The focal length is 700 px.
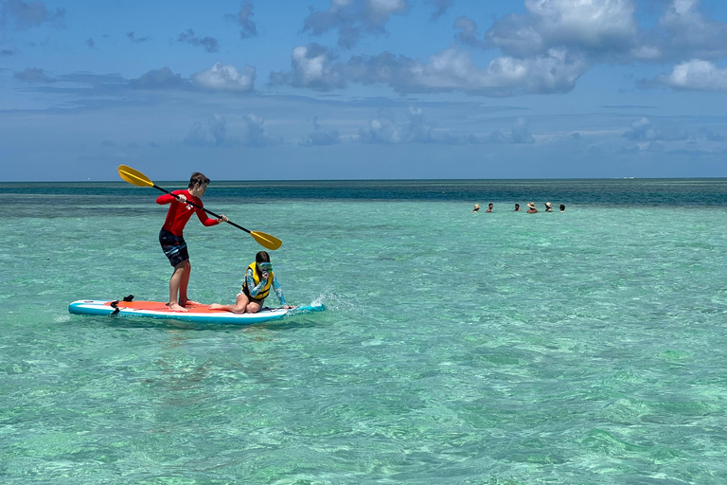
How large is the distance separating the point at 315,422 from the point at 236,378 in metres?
1.78

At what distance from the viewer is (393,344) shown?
10523mm

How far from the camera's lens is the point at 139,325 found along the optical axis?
1162 centimetres

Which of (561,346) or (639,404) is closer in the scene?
(639,404)

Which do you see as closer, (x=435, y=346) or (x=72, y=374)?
(x=72, y=374)

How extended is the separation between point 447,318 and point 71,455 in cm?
735

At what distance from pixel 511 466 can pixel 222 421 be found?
9.51 ft

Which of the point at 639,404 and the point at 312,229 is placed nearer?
the point at 639,404

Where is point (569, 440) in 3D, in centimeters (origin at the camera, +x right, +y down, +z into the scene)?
(196, 188, 669)

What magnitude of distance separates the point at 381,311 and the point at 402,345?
8.81ft

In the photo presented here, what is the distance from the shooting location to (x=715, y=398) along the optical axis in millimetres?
7824

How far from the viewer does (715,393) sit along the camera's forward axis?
7992 mm

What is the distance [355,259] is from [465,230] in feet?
41.5

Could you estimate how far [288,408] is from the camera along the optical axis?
7590 millimetres

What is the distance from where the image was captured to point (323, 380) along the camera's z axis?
28.4 ft

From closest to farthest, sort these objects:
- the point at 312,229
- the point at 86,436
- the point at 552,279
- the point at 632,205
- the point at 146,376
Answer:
the point at 86,436 → the point at 146,376 → the point at 552,279 → the point at 312,229 → the point at 632,205

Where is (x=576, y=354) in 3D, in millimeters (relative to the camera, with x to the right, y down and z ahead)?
(2970, 1568, 9820)

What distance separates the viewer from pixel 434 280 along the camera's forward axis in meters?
17.0

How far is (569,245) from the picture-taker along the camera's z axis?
82.7ft

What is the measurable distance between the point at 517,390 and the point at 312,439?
8.86 ft

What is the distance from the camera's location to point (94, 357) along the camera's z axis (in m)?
9.62

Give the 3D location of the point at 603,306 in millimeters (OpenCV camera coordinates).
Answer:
(4615, 1229, 13516)

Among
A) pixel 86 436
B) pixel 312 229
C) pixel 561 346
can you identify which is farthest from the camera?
pixel 312 229
